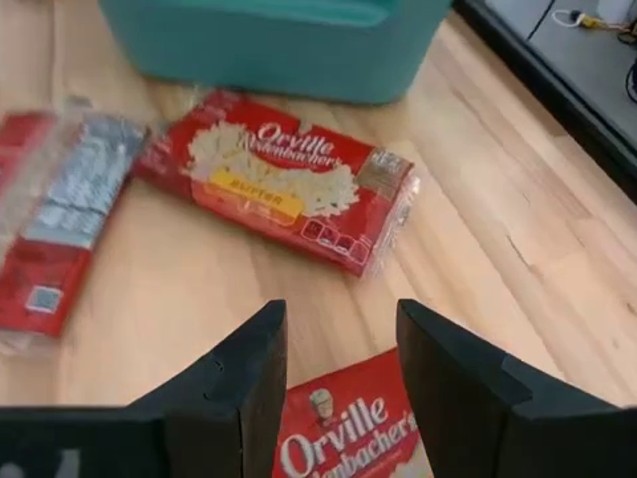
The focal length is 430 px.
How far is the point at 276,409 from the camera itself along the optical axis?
0.280 feet

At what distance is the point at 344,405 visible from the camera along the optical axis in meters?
0.199

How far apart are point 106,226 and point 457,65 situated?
0.322 metres

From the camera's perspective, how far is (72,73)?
0.345 m

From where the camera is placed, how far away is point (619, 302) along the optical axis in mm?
261

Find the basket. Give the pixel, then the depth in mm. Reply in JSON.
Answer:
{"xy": [282, 39], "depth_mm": 295}

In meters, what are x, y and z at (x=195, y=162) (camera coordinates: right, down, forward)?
(-0.081, -0.050, 0.280)

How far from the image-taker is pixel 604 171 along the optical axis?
1.066 ft

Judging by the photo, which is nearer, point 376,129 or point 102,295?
point 102,295

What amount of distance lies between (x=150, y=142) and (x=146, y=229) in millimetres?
72

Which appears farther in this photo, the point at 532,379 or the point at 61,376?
the point at 61,376

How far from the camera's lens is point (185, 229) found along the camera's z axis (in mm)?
266

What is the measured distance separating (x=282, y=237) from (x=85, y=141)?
0.154 m

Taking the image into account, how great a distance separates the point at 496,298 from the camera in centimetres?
25.6

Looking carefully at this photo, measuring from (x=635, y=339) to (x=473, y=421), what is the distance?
9.45 inches

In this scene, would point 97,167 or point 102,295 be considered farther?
point 97,167

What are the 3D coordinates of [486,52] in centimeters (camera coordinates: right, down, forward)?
(15.7, -17.5, 40.4)

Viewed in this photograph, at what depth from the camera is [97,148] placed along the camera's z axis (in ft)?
0.929
